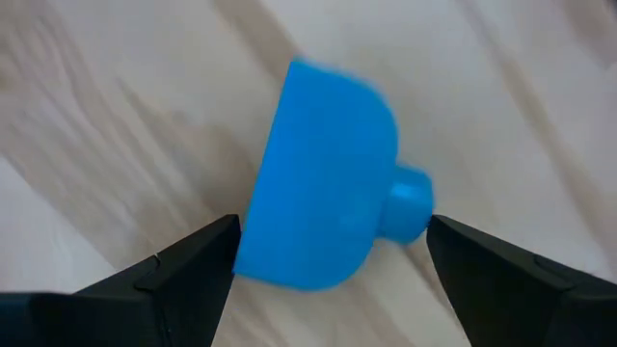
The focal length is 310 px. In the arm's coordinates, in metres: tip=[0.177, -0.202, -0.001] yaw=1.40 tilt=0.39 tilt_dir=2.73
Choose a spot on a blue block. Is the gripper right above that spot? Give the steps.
Blue block: at (324, 179)
Spot straight below the gripper: (339, 230)
Offset right in the picture ≈ -0.008 m
Offset up in the picture ≈ 0.018 m
Picture right, in the arm's axes = (cos(yaw), sin(yaw)) = (cos(1.40), sin(1.40)) = (0.170, 0.985)
Picture up, in the arm's axes = (-sin(yaw), cos(yaw)) = (-0.985, 0.170)
Move = offset right × picture right + offset up × picture up = -0.008 × (0.170, 0.985) + 0.018 × (-0.985, 0.170) = (-0.019, -0.005) m
Goal = tip + move = (0.177, -0.202) + (-0.019, -0.005) = (0.158, -0.207) m
Length of the move = √((-0.019)² + (-0.005)²) = 0.01965 m
Lined up (within 0.02 m)? 0.01965 < 0.02, so yes
